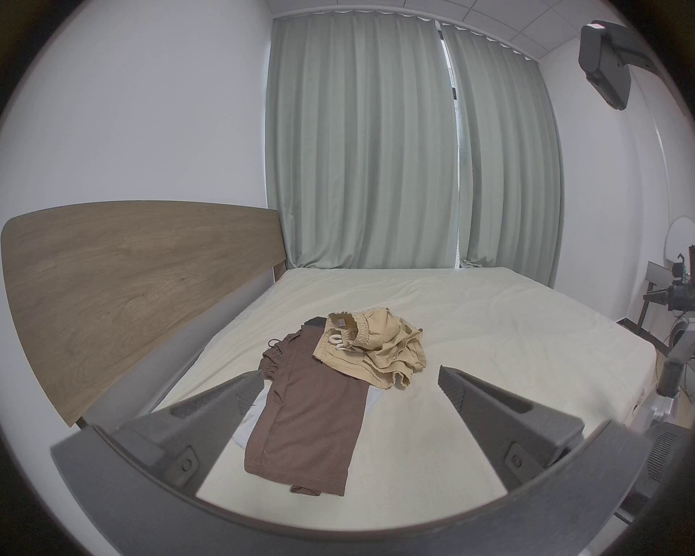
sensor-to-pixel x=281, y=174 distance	123 centimeters.
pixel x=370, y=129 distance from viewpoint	119 centimeters.
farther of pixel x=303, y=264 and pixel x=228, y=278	Pixel x=303, y=264.
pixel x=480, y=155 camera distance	114 centimeters.
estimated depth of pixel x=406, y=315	73 centimeters.
